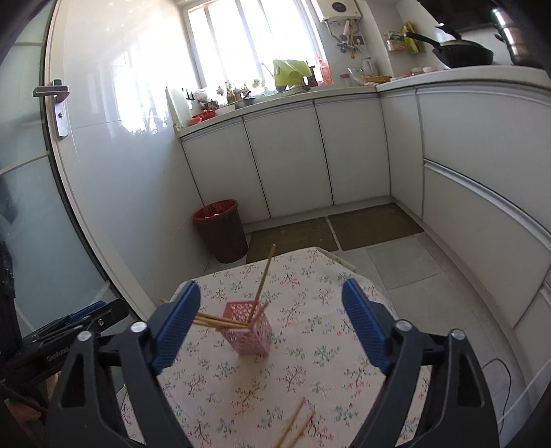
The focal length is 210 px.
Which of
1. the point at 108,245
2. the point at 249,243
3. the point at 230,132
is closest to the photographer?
the point at 108,245

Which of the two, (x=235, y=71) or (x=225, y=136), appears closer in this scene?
(x=225, y=136)

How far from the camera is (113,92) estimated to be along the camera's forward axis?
0.549m

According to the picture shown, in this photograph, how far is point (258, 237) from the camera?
1.337 metres

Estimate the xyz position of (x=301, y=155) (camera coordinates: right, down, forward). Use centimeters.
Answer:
(17.0, -40.8, 114.4)

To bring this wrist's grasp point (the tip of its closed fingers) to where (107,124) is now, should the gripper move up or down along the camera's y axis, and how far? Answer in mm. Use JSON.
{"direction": "up", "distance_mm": 425}

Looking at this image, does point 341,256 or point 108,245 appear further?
point 341,256

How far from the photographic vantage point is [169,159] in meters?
0.995

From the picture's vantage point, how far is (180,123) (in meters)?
1.081

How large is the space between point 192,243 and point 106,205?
59.0 cm

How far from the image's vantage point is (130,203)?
2.226 feet

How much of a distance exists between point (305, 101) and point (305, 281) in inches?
37.30

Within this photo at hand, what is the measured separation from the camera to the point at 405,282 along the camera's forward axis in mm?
717

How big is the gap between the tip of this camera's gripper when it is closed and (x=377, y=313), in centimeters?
6.6

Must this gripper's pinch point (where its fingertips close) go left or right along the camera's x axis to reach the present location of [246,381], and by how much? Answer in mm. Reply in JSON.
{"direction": "left", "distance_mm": 49}

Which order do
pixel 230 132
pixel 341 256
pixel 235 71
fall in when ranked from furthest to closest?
pixel 235 71 > pixel 230 132 > pixel 341 256

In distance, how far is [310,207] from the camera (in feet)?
4.271

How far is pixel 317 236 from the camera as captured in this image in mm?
1184

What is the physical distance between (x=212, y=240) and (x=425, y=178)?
1118 mm

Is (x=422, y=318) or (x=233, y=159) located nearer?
(x=422, y=318)

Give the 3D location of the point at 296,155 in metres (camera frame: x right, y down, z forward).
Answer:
(0.141, -0.409, 1.145)

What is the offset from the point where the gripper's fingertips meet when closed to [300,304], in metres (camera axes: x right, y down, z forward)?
(0.067, 0.144, 0.345)

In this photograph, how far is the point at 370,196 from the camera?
124.5cm

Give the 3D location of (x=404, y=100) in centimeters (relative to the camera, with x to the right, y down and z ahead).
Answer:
(61.7, -59.5, 70.7)

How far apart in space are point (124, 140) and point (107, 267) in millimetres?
544

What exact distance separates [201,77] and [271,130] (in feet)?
3.503

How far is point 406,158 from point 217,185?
1.093m
